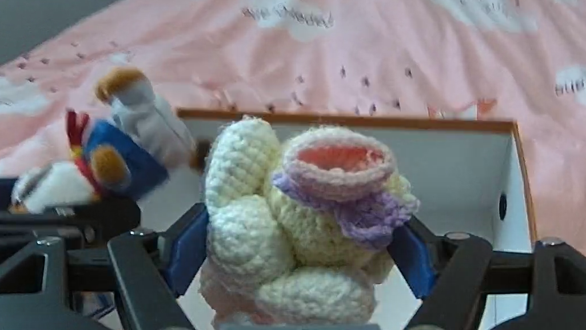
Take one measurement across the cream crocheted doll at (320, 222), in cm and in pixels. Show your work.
Physical size ~ 5.5 cm
Edges: (209, 219), (400, 225)
Size in pixels = sqrt((400 - 209)**2 + (225 - 219)**2) = 191 px
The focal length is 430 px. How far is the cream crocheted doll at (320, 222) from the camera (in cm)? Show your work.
Distance from the camera = focal length * physical size / size in pixels = 430 * 5.5 / 191 = 12.4 cm
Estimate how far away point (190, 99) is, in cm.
49.3
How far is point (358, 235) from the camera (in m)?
0.112
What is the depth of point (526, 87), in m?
0.526
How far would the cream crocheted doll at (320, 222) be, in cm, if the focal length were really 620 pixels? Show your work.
Distance from the camera = focal length * physical size / size in pixels = 620 * 5.5 / 191 = 17.9 cm
